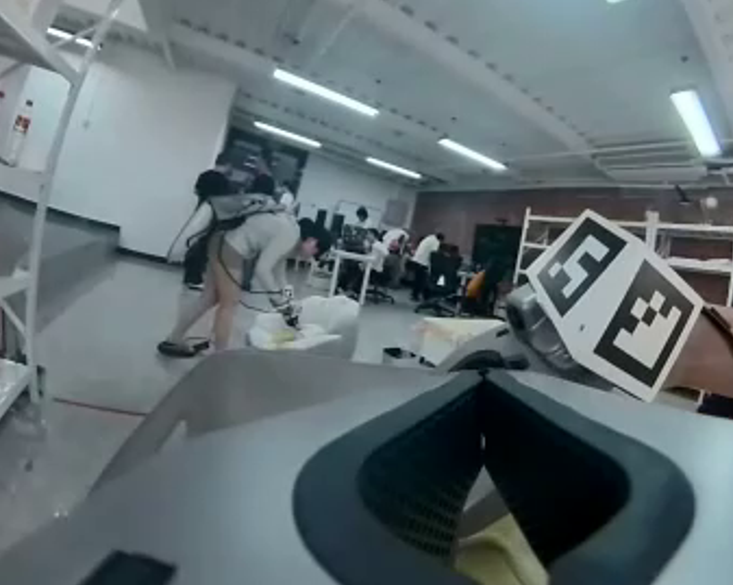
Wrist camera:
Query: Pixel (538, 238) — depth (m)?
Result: 4.48
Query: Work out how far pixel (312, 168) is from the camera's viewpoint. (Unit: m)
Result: 5.22
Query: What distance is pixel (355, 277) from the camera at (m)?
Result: 5.69
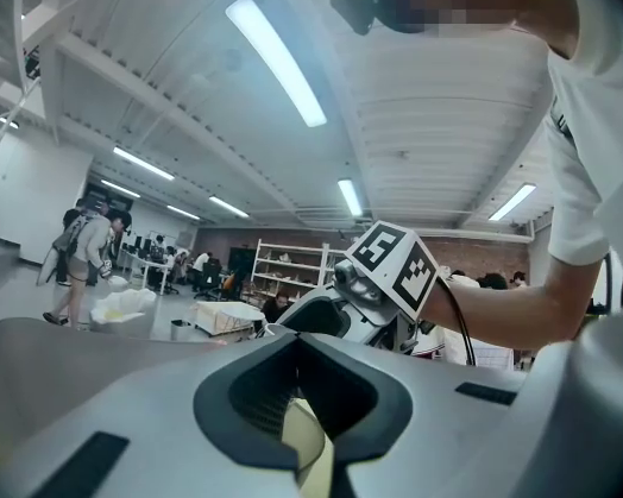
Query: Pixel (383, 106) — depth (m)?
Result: 1.55
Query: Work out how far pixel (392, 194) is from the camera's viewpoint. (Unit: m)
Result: 3.28
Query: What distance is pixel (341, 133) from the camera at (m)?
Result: 2.07
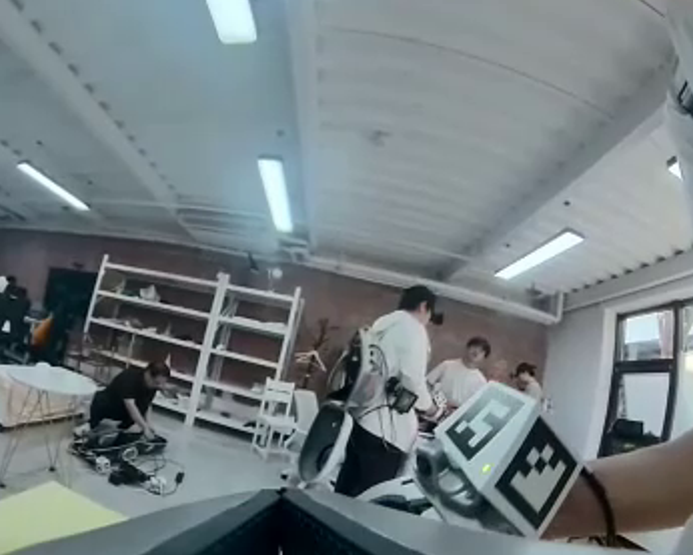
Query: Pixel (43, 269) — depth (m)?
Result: 3.60
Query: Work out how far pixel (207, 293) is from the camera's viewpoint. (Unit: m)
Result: 4.09
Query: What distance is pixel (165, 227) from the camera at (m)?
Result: 4.24
